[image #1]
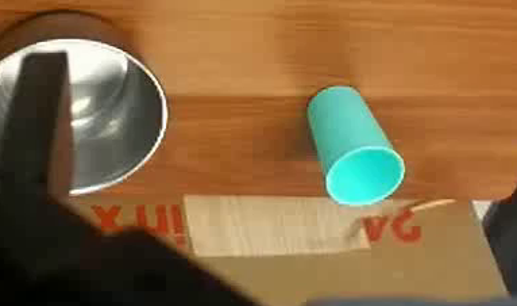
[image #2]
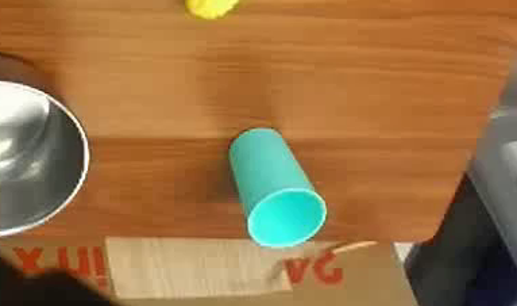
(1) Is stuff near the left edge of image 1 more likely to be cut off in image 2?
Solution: yes
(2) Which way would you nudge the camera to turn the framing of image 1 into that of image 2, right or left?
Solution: right
